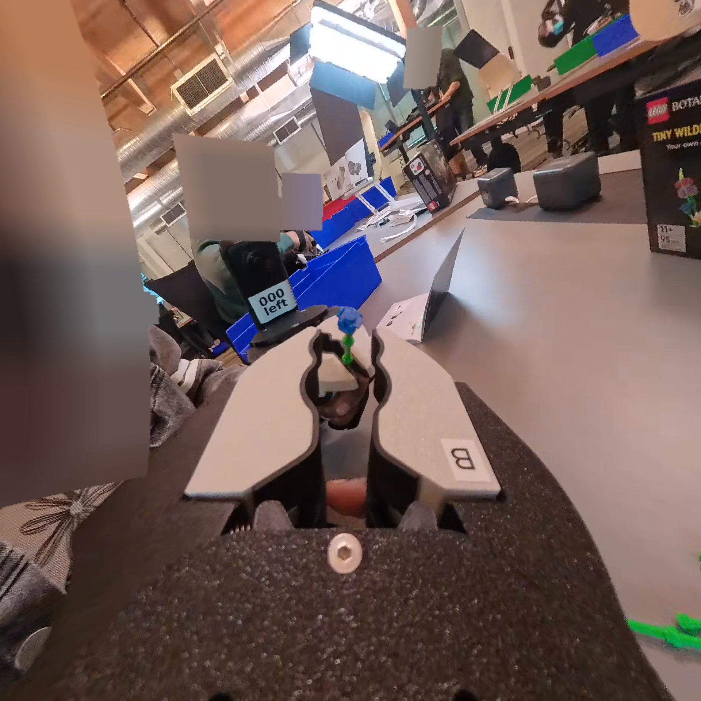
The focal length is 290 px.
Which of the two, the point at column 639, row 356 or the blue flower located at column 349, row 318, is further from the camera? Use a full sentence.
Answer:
Of the point at column 639, row 356 and the blue flower located at column 349, row 318, the one farther from the camera is the point at column 639, row 356.
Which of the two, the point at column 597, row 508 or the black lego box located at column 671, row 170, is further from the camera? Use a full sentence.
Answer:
Of the point at column 597, row 508 and the black lego box located at column 671, row 170, the one farther from the camera is the black lego box located at column 671, row 170.
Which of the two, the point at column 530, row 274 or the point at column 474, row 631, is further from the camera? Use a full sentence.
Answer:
Of the point at column 530, row 274 and the point at column 474, row 631, the one farther from the camera is the point at column 530, row 274.
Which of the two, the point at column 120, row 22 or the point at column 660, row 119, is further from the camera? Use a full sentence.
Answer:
Of the point at column 120, row 22 and the point at column 660, row 119, the one farther from the camera is the point at column 120, row 22.
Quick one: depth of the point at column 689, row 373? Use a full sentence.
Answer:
The camera's distance to the point at column 689, row 373 comes out to 18.3 cm.
